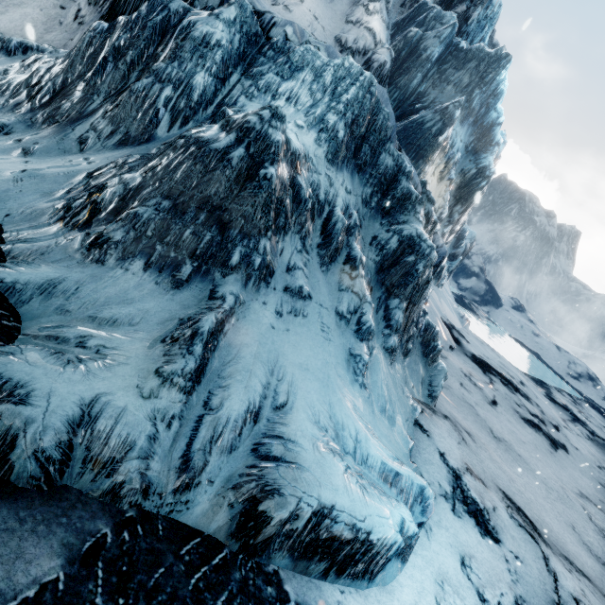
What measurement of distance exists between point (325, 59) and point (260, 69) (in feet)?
4.75

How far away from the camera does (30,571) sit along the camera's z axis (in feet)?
6.31

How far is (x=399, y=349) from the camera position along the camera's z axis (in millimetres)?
7152

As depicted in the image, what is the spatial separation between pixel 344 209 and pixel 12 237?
532 cm

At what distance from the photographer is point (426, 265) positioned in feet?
22.6

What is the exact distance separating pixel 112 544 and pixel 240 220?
362 centimetres

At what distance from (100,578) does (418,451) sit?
17.1 feet

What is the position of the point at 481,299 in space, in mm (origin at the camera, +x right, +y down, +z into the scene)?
(27796, -513, 46938)

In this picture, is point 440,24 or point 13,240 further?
point 440,24

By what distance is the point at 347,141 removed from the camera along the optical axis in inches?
261

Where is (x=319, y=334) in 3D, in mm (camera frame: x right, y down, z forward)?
(292, 528, 5047)

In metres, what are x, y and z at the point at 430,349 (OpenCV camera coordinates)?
(3.46, 1.27, 8.18)

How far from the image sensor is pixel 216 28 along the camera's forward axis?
5.70 m

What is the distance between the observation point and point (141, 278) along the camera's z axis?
3.86 metres

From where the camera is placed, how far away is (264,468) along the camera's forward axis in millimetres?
3129

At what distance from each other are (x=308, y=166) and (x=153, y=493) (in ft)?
17.9

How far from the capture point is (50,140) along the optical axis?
205 inches

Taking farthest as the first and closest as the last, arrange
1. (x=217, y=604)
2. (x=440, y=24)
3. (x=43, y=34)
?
(x=440, y=24) > (x=43, y=34) > (x=217, y=604)

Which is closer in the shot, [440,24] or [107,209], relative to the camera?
[107,209]

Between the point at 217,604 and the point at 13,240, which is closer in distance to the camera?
the point at 217,604

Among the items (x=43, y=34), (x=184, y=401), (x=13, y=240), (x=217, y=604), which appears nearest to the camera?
(x=217, y=604)

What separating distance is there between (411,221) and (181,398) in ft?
21.3

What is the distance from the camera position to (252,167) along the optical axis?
13.8 feet
